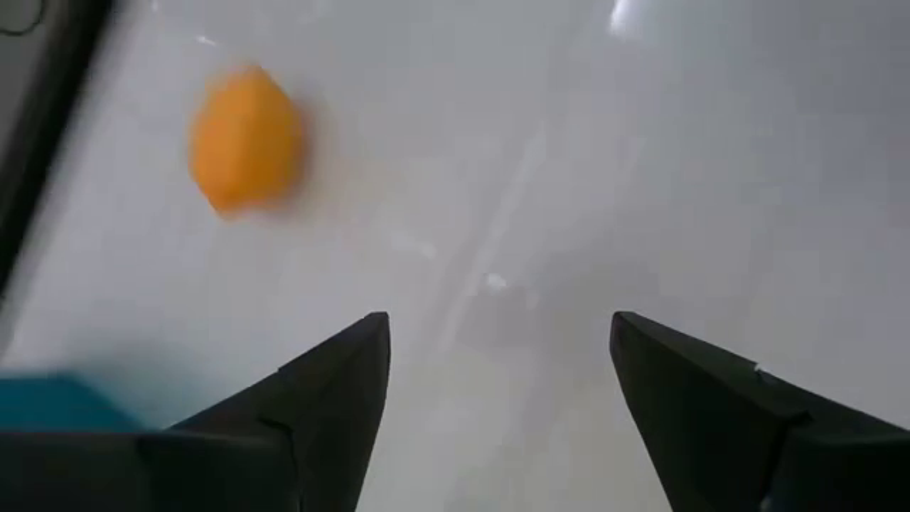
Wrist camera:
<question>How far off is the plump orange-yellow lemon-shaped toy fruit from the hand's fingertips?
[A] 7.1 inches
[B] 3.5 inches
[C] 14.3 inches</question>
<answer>[A] 7.1 inches</answer>
